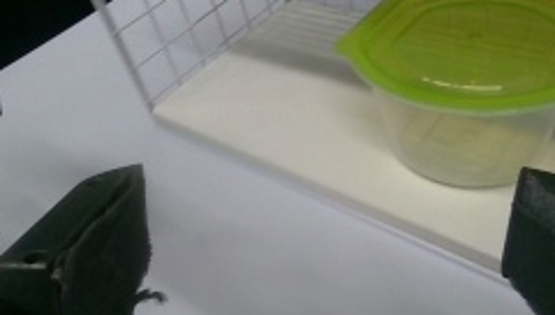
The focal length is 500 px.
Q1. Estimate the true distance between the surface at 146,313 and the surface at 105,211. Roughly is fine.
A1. 19 centimeters

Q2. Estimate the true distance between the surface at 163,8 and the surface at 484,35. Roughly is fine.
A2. 34 centimeters

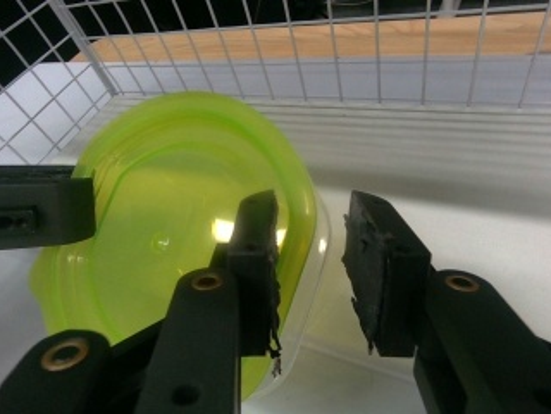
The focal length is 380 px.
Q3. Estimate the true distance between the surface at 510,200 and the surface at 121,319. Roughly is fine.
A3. 17 centimeters

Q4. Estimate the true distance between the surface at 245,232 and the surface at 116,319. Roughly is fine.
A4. 7 centimeters

